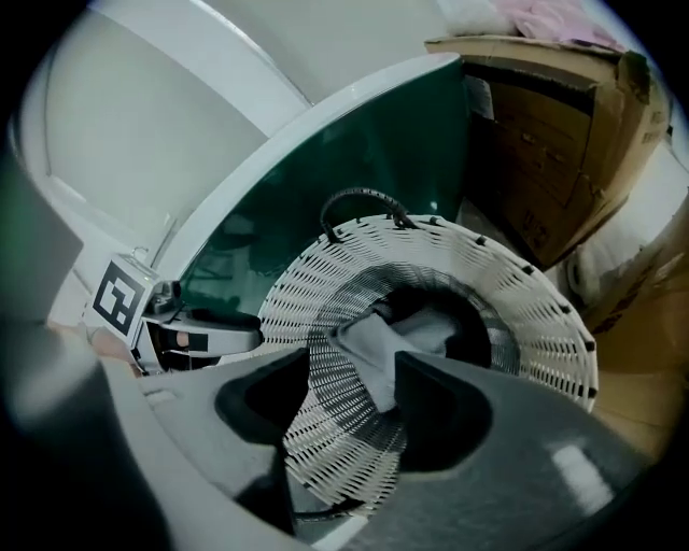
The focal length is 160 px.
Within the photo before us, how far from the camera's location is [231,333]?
158 millimetres

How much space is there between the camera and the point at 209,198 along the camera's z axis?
2.209 ft

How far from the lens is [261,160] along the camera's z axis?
0.60 m

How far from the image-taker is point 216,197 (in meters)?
0.68

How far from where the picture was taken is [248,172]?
0.63m

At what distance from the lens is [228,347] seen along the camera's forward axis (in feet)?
0.51

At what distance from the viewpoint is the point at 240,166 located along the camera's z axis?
602 millimetres

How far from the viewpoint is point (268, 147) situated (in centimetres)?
56.4

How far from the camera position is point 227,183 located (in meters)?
0.64

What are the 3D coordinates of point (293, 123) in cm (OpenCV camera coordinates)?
(-21.3, -59.2, 50.0)
